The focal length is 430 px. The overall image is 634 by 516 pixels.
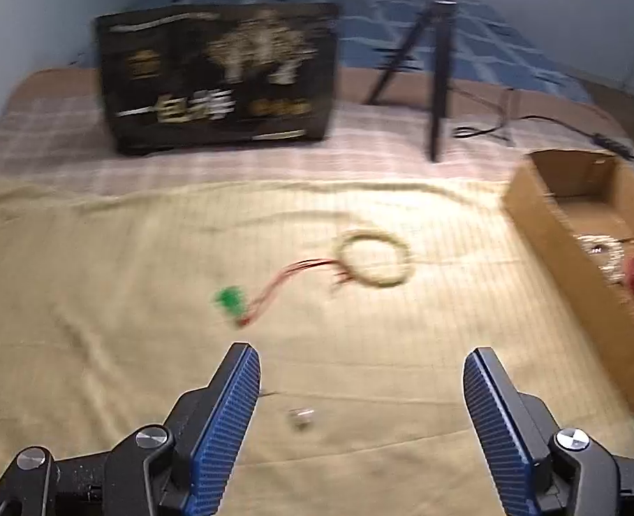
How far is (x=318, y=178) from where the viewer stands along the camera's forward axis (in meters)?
0.407

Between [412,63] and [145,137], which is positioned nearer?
[145,137]

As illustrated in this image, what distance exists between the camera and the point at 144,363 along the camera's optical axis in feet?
0.864

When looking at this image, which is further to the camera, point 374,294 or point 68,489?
point 374,294

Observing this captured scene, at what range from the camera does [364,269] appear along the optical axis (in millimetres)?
336

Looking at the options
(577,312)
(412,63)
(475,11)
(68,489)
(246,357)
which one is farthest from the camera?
(475,11)

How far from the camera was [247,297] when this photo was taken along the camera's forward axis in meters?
0.309

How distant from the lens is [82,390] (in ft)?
0.796

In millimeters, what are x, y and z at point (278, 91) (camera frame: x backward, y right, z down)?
(-398, -40, -161)

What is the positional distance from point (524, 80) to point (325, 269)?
2.074ft

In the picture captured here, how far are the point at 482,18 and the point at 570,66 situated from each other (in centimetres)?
106.1

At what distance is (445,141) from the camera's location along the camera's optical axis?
0.481 m

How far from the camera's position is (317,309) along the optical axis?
0.308 m

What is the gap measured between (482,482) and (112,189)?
38.3 centimetres

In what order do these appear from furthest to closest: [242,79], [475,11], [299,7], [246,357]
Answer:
[475,11] → [242,79] → [299,7] → [246,357]

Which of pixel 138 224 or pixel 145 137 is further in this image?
pixel 145 137

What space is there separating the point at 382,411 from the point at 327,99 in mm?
301

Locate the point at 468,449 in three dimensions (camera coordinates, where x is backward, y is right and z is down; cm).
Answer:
(-24.5, 9.4, 12.4)

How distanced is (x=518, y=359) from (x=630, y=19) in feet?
7.108

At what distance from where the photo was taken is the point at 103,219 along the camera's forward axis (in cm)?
33.7

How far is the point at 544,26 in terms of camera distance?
5.051 ft

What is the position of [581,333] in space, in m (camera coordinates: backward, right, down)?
(-0.308, 0.220, 0.065)
